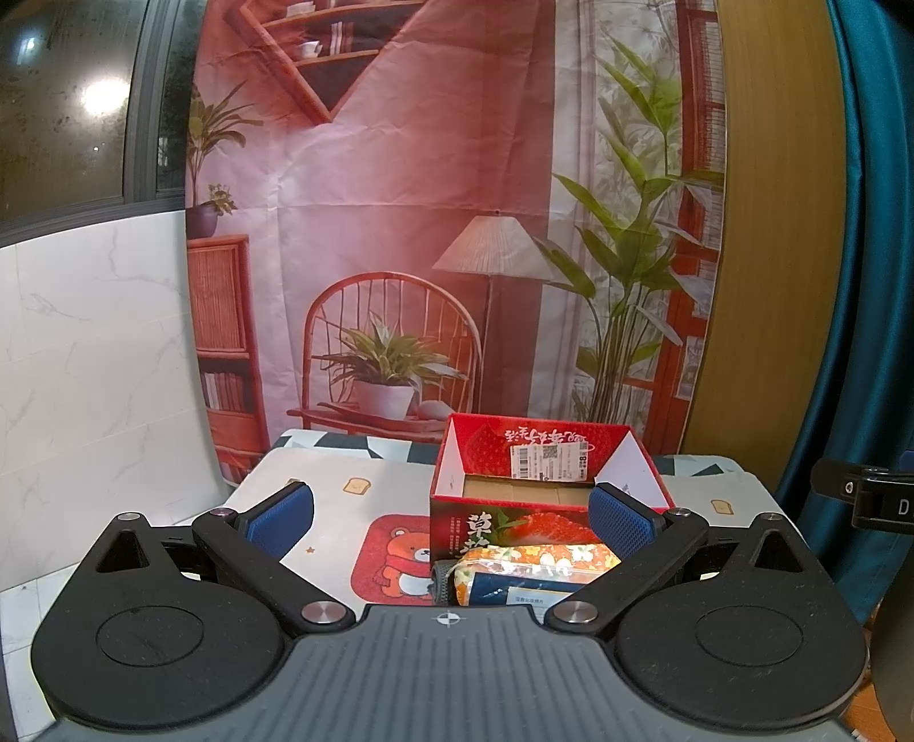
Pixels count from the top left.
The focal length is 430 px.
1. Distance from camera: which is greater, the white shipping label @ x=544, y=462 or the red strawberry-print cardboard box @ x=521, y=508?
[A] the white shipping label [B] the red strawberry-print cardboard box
A
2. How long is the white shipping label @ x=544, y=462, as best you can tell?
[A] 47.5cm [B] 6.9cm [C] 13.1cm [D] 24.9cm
C
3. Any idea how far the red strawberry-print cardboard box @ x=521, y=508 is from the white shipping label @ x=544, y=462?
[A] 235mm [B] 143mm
A
